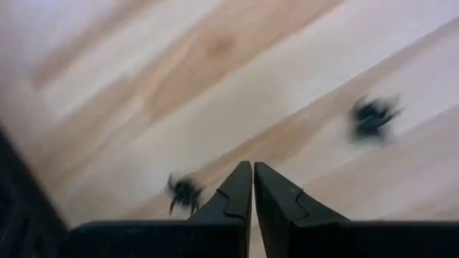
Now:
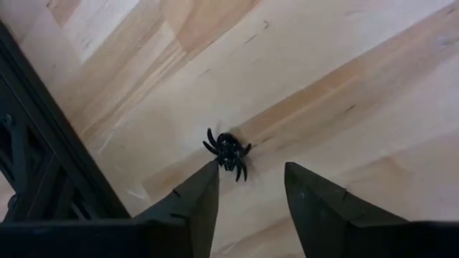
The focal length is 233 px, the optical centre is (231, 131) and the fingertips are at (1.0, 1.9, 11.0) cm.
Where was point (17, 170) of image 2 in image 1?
out of view
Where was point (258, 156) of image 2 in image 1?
[209, 195]
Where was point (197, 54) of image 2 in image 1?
[161, 120]
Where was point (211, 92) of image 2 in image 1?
[171, 147]
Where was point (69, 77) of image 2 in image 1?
[39, 134]
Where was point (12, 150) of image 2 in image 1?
out of view
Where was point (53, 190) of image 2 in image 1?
[16, 238]
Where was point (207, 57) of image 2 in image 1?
[169, 121]
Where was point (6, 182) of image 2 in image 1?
out of view
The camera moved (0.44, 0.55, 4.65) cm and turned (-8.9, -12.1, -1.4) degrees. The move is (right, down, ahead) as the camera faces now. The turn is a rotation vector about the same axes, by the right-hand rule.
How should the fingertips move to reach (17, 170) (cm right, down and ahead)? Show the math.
Same point in image 1: out of view, so can't triangulate
Depth ≈ 14.7 cm
Right of the camera ≈ -13.7 cm
Down from the camera ≈ 2.6 cm
Offset = (right, down, depth) − fingertips = (-13.7, 2.6, 14.7) − (1.0, 1.9, 11.0) = (-14.7, 0.7, 3.7) cm
Between the fingers? no
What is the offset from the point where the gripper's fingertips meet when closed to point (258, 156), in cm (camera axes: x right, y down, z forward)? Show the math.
Same point in image 1: (209, 195)
Lens distortion: small
With the camera's turn undone = (209, 195) rotated by (8.9, 12.1, 1.4) degrees = (257, 157)
Shift in x = 257 − 258 = -1 px, too small to triangulate
Depth ≈ 12.9 cm
Right of the camera = (x − centre x) × depth ÷ focal length = (258 − 231) × 12.9 ÷ 233 = 1.5 cm
Down from the camera = (y − centre y) × depth ÷ focal length = (156 − 131) × 12.9 ÷ 233 = 1.4 cm
Offset = (right, down, depth) − fingertips = (1.5, 1.4, 12.9) − (1.0, 1.9, 11.0) = (0.5, -0.5, 1.9) cm
Between the fingers? no
